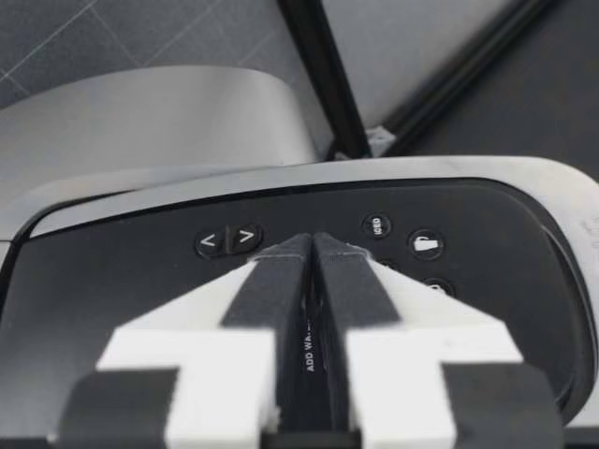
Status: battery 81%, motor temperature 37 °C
> Which has the lower depth value, the spot at (404, 63) or the small buttons located at (226, 239)?
small buttons located at (226, 239)
> I need to know which of the spot at (57, 347) and the spot at (350, 152) is farther from the camera.
spot at (350, 152)
> Could you check which is nearer to the camera, the dark control panel located at (141, 291) or the spot at (72, 127)?
dark control panel located at (141, 291)
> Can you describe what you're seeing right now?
I'm looking down past my black and white gripper fingers at the top of what looks like a drinks machine, with a dark panel, small round buttons and a silvery rim.
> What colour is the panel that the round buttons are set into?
Black
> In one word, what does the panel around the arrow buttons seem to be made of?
Plastic
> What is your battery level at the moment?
81%
